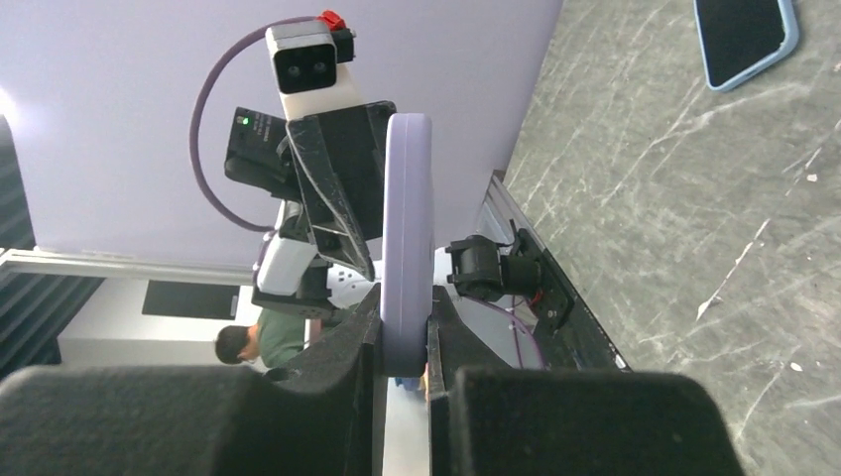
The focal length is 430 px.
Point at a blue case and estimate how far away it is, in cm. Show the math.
Location: (745, 35)
Endpoints: (701, 47), (799, 30)
Span in pixels = √((799 − 701)² + (47 − 30)²) = 99 px
True span ≈ 8.2 cm
Distance from the camera = focal length × true span / span in pixels = 430 × 8.2 / 99 = 35.6 cm
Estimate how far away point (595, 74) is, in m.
0.603
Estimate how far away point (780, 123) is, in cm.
34.8
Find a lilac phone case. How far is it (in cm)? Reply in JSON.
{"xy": [409, 218], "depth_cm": 11.3}
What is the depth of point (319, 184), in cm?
28.3
